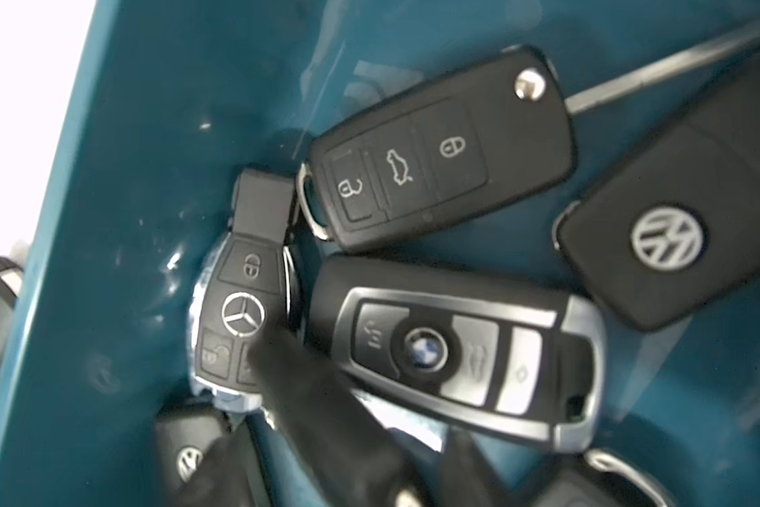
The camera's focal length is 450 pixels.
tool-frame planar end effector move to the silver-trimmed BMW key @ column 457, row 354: Right 0.029 metres, up 0.006 metres
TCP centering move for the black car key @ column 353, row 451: Right 0.002 metres, up 0.013 metres
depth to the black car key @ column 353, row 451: 0.083 metres
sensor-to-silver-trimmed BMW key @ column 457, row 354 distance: 0.113 metres
